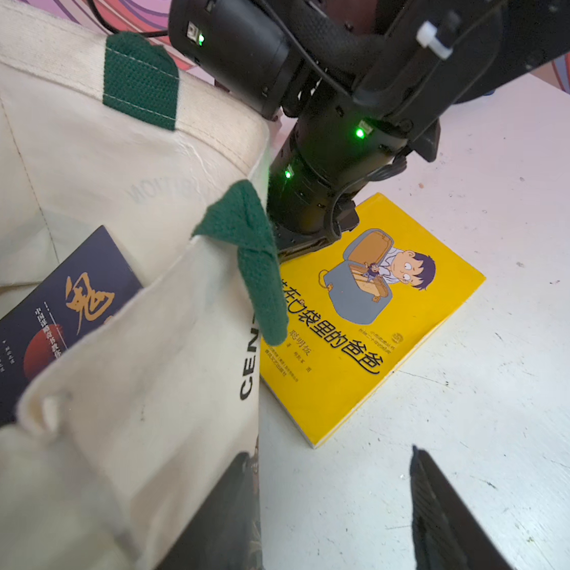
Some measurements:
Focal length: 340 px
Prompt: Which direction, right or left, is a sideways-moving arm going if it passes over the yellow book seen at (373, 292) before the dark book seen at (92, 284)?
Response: left

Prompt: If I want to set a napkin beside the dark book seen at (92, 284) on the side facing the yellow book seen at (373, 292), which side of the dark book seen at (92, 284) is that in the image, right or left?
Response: right

